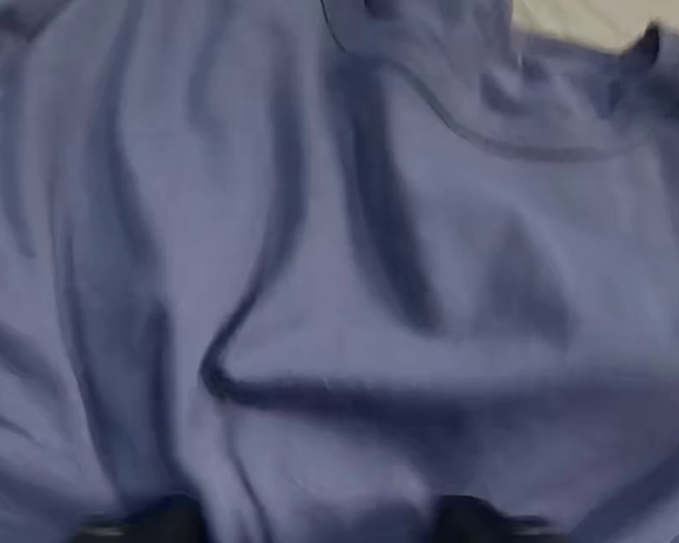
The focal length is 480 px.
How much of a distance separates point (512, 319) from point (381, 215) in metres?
0.057

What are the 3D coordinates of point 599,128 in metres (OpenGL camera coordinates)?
(0.121, 0.067, -0.198)

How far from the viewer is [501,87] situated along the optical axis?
0.669ft

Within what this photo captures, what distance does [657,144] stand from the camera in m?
0.194

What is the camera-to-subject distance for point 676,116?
206mm

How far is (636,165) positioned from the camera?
0.189 meters

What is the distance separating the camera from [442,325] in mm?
152

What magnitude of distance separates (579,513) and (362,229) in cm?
12.3

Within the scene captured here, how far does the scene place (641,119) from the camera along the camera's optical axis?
203mm

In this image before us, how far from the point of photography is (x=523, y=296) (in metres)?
0.155

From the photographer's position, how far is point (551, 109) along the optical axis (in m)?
0.200

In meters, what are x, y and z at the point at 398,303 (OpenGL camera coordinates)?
(0.020, -0.011, -0.158)

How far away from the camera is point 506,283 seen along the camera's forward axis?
156mm

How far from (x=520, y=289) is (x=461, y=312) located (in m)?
0.023

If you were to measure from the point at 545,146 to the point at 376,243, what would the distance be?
0.088 metres

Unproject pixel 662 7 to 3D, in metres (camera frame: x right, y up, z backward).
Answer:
(0.279, 0.230, -0.316)
